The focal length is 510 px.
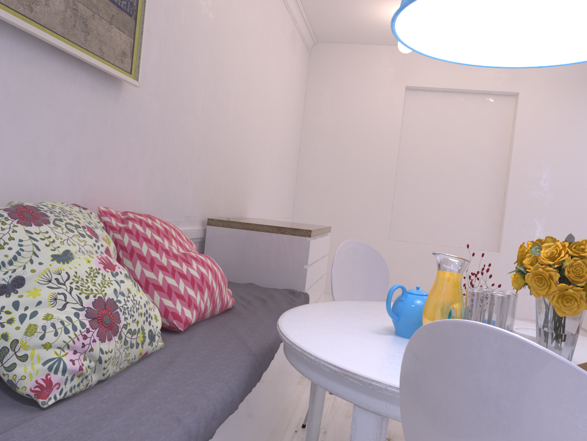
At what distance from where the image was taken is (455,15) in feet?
4.43

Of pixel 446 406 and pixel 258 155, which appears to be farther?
pixel 258 155

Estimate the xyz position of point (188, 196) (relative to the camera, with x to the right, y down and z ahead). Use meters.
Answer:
(-0.60, -0.14, 2.92)

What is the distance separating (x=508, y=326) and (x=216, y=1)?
2.54 m

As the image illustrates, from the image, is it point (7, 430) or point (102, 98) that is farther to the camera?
point (102, 98)

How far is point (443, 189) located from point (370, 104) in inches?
51.7

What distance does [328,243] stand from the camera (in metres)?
3.98

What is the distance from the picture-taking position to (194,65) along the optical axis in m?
2.80

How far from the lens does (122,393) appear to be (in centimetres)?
122

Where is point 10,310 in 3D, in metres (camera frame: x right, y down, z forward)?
(-0.64, 0.20, 1.15)

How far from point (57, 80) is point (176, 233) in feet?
2.32

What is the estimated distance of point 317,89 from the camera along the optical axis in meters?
6.03

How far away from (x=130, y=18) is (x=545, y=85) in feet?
16.3

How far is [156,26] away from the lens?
2332 millimetres

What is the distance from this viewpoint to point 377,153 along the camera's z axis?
590 centimetres

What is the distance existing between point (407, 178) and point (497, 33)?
4.67 metres

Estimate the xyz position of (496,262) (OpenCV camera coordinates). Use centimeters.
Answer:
(226, 47, 567)

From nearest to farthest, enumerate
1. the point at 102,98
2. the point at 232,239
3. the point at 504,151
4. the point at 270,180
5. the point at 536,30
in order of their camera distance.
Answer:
1. the point at 536,30
2. the point at 102,98
3. the point at 232,239
4. the point at 270,180
5. the point at 504,151

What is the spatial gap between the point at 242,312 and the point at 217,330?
0.32 meters

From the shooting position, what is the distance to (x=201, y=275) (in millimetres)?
1926

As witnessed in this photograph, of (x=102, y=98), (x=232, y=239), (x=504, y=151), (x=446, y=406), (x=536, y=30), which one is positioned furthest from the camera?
(x=504, y=151)

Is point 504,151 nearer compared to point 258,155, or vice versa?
point 258,155

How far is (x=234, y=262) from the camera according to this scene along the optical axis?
10.2 ft
